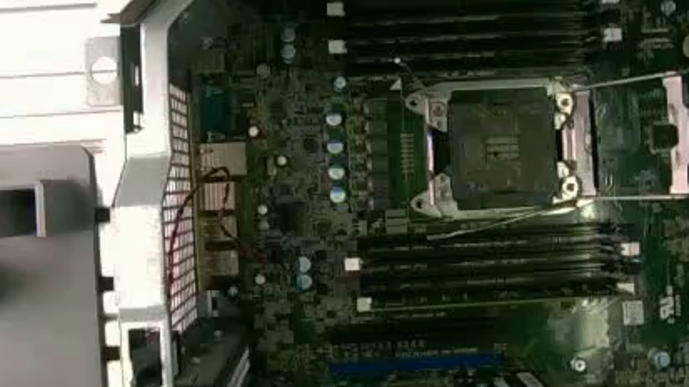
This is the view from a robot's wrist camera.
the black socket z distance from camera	36.3cm
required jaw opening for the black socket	5.6cm
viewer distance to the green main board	36.1cm
